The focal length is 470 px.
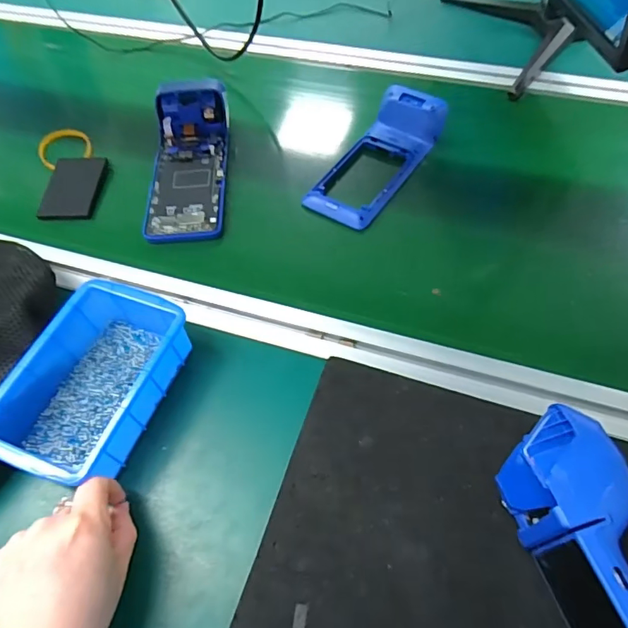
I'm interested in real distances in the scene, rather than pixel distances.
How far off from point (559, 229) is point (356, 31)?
1.399 ft

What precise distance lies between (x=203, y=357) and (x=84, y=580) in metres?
0.19

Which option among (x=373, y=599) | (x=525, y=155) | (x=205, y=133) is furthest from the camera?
(x=525, y=155)

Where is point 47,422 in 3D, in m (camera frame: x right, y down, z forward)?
(-0.211, 0.086, 0.375)

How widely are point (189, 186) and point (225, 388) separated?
0.24 m

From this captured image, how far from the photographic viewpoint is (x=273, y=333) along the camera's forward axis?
1.387 feet

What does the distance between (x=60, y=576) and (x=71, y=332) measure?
19.0 cm

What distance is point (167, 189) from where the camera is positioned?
517mm

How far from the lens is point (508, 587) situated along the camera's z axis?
0.975 ft

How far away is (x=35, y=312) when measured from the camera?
1.270 ft

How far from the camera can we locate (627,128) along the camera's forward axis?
590mm

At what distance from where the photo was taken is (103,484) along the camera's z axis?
30.9 centimetres

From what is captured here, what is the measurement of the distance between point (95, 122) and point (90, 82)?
0.582ft

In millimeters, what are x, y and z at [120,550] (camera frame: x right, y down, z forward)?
(-124, 152, 304)

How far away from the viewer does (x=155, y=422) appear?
1.256 ft

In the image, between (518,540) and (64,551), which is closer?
(64,551)

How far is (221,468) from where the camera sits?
357 millimetres

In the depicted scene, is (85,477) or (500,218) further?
(500,218)

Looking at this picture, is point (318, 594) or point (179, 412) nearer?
point (318, 594)

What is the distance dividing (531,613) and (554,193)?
583mm

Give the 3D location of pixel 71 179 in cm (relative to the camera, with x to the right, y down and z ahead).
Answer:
(-27.1, -15.1, 52.9)

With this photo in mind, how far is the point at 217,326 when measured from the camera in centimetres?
42.8

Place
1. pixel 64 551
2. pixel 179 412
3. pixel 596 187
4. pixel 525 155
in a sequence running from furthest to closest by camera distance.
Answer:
pixel 525 155
pixel 596 187
pixel 179 412
pixel 64 551
